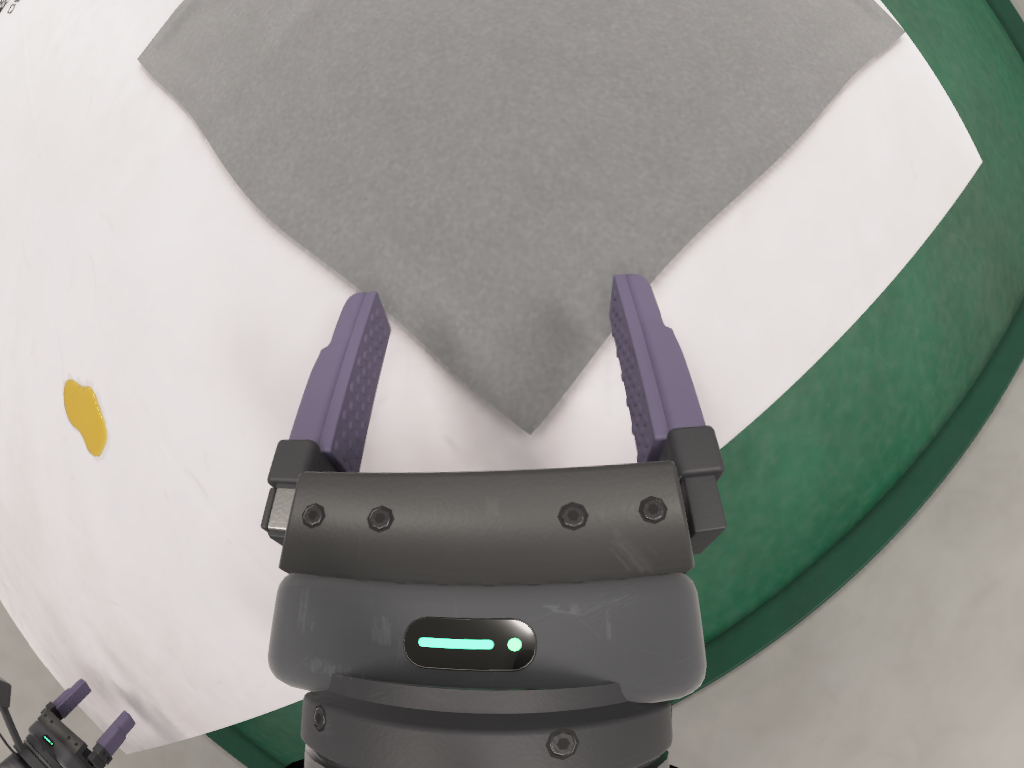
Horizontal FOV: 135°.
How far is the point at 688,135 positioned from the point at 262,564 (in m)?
0.289

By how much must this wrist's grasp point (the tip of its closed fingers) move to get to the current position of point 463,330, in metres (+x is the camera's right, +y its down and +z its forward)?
(-0.013, 0.005, 0.034)

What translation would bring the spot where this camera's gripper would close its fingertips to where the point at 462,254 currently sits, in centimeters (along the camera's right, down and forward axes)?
(-1.4, -2.4, 3.0)

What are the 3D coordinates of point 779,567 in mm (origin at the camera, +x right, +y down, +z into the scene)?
(751, 515, 982)

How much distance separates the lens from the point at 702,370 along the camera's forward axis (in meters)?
0.165

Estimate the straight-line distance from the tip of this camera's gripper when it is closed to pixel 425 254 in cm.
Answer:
4.8

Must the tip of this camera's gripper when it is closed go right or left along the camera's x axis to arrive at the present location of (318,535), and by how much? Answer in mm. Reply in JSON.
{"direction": "left", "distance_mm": 28}

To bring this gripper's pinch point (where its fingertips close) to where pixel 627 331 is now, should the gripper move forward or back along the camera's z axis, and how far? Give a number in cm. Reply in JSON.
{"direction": "back", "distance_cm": 2.1}

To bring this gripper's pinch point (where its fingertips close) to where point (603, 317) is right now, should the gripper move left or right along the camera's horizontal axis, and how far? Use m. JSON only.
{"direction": "right", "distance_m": 0.039}

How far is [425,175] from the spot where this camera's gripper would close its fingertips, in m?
0.068

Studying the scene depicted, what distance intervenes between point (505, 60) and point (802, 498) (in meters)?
1.194

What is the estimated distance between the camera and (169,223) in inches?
6.41

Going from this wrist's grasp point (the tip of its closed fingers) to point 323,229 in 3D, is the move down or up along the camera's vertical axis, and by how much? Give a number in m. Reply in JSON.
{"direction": "up", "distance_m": 0.038}

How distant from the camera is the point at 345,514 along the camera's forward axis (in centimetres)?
6.8

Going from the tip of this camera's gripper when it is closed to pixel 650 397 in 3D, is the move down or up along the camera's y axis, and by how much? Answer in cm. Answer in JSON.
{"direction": "down", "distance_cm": 2.8}

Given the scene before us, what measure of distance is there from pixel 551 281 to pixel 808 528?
1216 millimetres

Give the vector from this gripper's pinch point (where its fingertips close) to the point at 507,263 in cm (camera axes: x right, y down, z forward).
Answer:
(0.3, -2.0, 3.0)

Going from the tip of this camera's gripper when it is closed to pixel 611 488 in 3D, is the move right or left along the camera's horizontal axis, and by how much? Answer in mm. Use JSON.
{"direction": "right", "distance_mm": 21}

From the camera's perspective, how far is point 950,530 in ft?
2.158

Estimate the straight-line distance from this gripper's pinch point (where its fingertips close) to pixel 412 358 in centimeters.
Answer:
5.6
